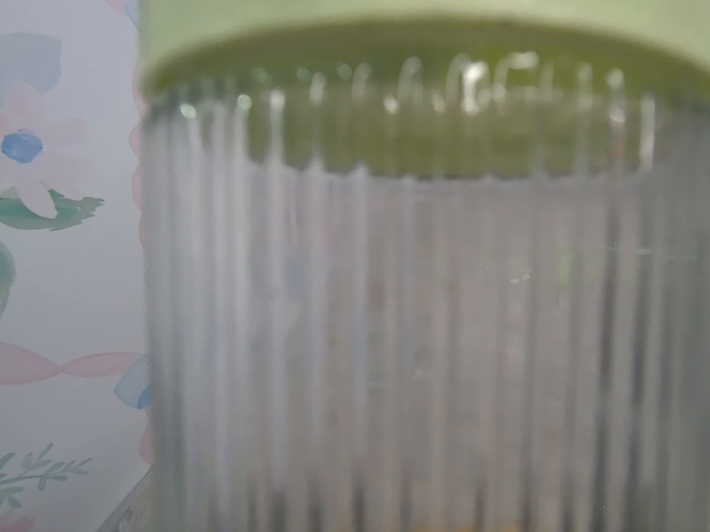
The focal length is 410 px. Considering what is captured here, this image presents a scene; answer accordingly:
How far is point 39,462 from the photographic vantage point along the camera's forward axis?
0.50 m

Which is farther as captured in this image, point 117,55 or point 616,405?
point 117,55

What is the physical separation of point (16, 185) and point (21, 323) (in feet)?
0.42

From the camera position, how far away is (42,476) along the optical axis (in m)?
0.50

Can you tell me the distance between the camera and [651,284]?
5.1 centimetres

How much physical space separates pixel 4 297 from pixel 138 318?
11.8cm

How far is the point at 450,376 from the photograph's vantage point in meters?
0.05

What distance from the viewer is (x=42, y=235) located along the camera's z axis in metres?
0.48

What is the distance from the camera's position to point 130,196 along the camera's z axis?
533 mm

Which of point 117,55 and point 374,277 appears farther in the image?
point 117,55

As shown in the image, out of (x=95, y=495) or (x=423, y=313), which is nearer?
(x=423, y=313)

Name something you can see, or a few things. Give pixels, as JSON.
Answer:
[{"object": "ribbed clear jar", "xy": [435, 327]}]

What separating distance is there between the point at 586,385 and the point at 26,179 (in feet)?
1.81

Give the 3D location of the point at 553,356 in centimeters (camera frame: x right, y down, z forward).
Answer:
(2.6, 1.1, 5.1)

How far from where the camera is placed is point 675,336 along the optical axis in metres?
0.05

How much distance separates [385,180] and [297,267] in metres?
0.02

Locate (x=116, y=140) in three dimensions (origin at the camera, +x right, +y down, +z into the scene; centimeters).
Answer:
(-26.1, -13.3, 51.8)

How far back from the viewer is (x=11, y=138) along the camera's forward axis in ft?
1.51
